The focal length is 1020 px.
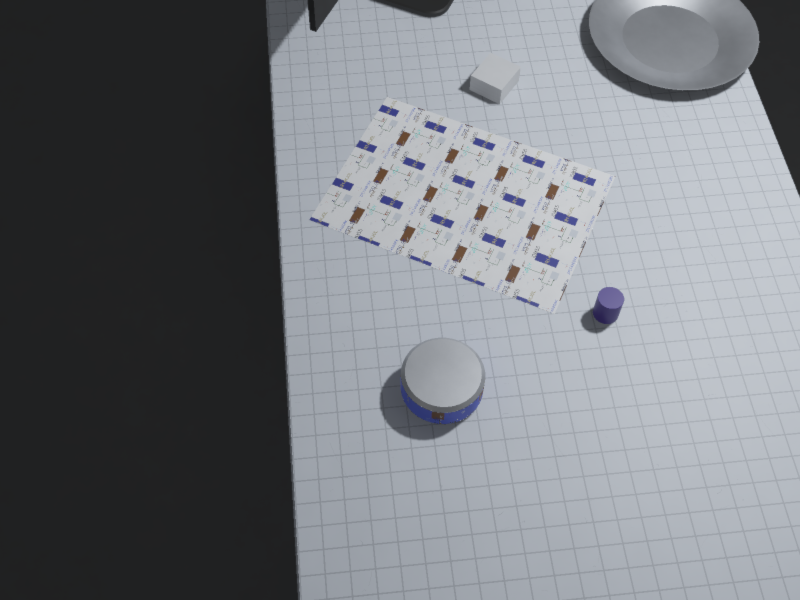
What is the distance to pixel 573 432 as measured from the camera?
102.3 cm

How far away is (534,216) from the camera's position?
1167mm

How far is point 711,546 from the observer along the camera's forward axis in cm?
96.1

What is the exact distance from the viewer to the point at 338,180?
1191 mm

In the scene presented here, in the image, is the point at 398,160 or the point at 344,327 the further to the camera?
the point at 398,160

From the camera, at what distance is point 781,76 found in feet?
8.040

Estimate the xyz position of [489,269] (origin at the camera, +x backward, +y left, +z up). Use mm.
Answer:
(-1127, -99, 34)

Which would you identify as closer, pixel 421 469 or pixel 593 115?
pixel 421 469

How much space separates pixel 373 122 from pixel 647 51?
0.370m

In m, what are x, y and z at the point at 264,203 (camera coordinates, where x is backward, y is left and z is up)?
(-2.227, 0.296, 0.211)

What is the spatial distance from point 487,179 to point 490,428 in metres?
0.320

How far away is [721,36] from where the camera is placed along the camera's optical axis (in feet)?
4.329

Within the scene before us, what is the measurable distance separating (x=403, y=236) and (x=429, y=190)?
7.3 centimetres

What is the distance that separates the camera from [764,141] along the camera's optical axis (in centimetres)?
123.2

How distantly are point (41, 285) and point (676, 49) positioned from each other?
1387 millimetres

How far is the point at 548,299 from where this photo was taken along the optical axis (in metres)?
1.107

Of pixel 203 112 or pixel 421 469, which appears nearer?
pixel 421 469

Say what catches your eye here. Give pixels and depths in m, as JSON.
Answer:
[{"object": "cylinder", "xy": [608, 305], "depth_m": 1.067}, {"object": "block", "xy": [495, 78], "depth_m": 1.248}]
